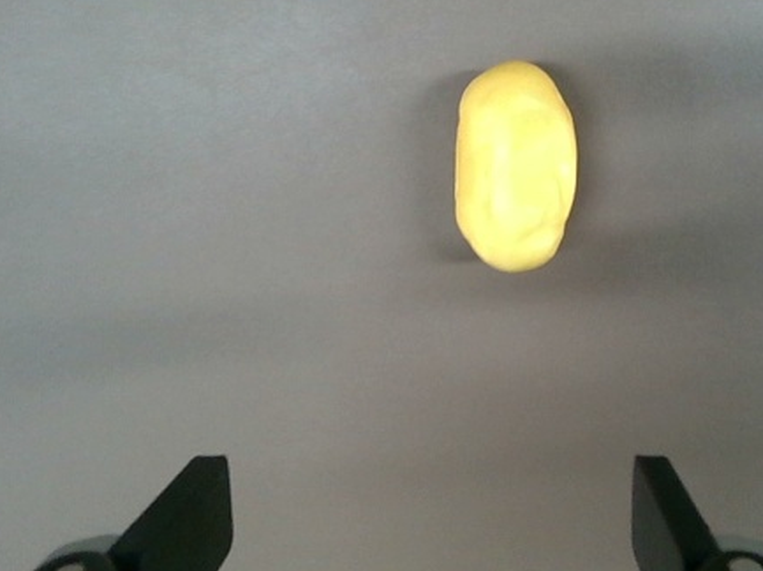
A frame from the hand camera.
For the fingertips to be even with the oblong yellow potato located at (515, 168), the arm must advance 10.4 centimeters.
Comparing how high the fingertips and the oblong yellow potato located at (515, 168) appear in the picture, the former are lower.
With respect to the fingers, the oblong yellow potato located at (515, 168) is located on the right.
